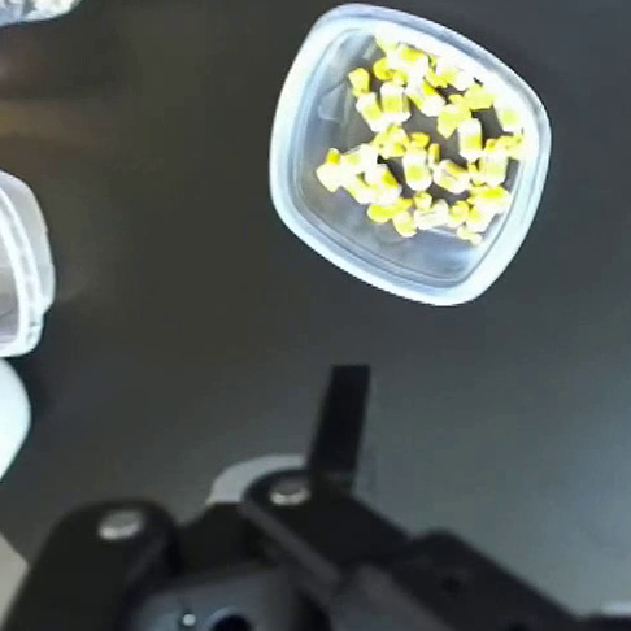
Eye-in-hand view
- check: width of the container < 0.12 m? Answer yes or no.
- No.
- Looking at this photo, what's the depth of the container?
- Roughly 0.684 m.
